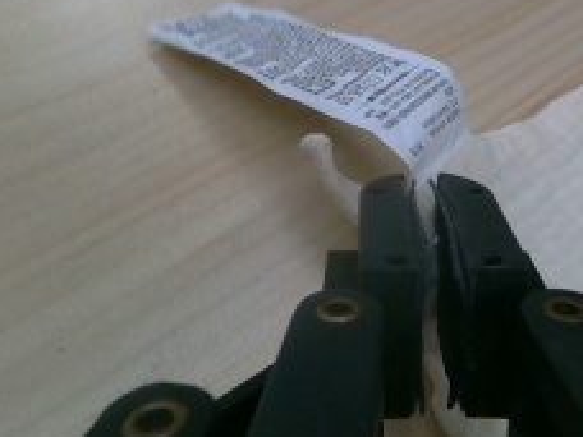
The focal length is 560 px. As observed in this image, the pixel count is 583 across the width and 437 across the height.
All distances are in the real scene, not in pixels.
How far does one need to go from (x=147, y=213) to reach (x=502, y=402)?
0.279ft

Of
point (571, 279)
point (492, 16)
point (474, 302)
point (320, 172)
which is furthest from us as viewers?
point (492, 16)

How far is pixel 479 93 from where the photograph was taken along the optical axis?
15.6 centimetres

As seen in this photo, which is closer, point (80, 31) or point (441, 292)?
point (441, 292)

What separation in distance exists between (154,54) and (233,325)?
7.8 centimetres

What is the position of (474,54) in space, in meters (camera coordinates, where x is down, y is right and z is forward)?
(-0.051, 0.057, 0.163)

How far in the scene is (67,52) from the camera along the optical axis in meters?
0.150

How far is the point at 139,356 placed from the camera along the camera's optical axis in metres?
0.114

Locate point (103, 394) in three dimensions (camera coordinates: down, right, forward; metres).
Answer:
(0.033, -0.034, 0.110)

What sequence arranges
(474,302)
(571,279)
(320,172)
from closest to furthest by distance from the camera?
(474,302), (571,279), (320,172)

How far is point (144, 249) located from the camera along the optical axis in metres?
0.125

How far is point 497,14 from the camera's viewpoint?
0.175m

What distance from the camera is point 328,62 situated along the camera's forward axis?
0.131 meters

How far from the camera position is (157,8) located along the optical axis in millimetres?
161

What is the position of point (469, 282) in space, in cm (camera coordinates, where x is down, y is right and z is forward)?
(0.9, 2.5, 7.5)

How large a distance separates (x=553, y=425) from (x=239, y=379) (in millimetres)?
65

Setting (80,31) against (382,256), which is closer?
(382,256)

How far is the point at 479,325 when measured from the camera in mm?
75

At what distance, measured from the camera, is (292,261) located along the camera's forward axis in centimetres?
12.6

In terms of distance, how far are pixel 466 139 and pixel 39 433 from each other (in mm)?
106

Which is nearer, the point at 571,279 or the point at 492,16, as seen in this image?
the point at 571,279

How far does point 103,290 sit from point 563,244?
100 mm
